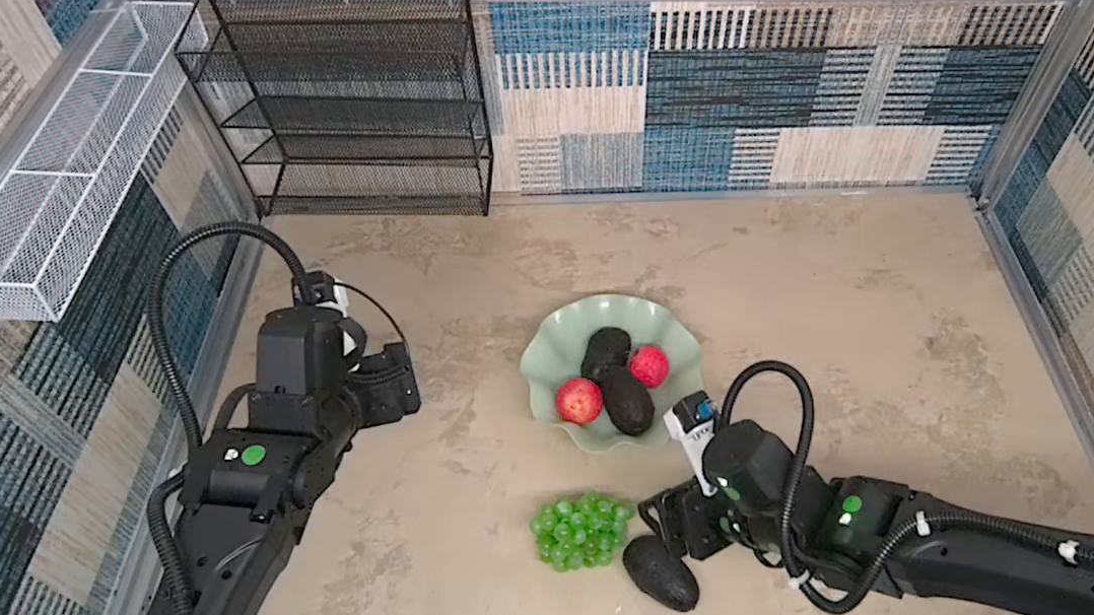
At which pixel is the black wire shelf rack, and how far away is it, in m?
(367, 97), 1.123 m
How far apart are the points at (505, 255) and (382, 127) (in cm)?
26.8
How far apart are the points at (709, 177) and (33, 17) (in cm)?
90.2
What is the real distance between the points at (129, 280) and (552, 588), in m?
0.637
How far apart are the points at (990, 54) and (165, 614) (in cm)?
114.8
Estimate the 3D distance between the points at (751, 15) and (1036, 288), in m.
0.595
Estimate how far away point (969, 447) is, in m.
0.955
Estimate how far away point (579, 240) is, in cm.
119.5
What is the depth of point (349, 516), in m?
0.906
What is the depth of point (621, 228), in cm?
119.9
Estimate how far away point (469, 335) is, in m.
1.069
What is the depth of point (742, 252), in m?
1.176
